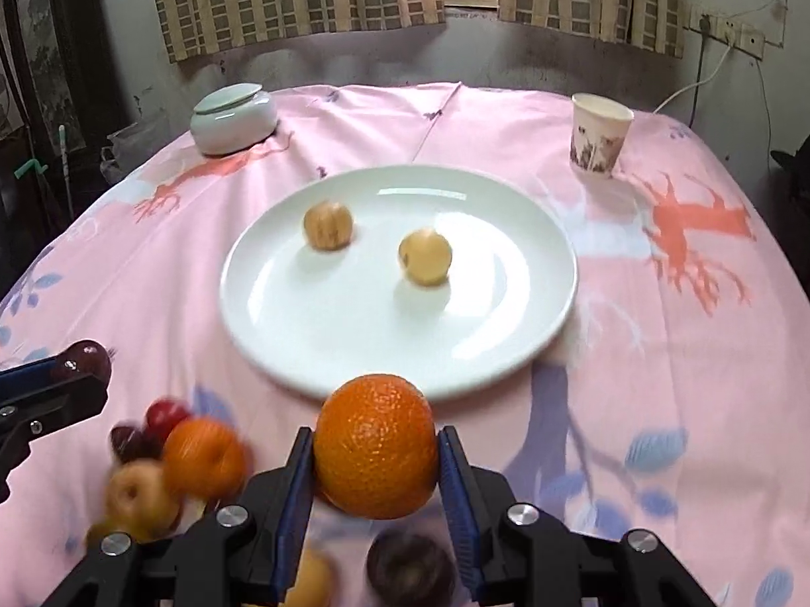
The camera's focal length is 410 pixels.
Width of the bright orange dimpled tangerine located at <375, 433> please. (Unit: centimetres)
Around 3.5 cm
Which would the camera see as farther away: the white oval ceramic plate or the paper cup?
The paper cup
Distance of the bright orange dimpled tangerine located at <375, 433> relative to the white oval ceramic plate located at <320, 320> (centimetres)?
Around 18.4 cm
